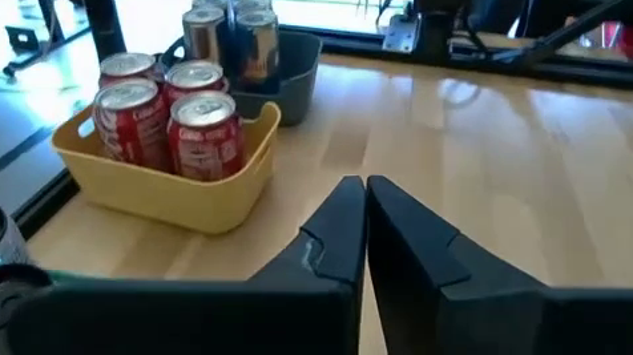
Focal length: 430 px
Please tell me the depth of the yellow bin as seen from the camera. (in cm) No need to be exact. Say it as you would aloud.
thirty-eight centimetres
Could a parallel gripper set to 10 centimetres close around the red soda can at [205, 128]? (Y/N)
Y
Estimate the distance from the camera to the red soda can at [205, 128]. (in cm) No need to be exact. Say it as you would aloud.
thirty-six centimetres
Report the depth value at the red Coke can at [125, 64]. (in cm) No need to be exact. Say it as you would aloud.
forty-four centimetres
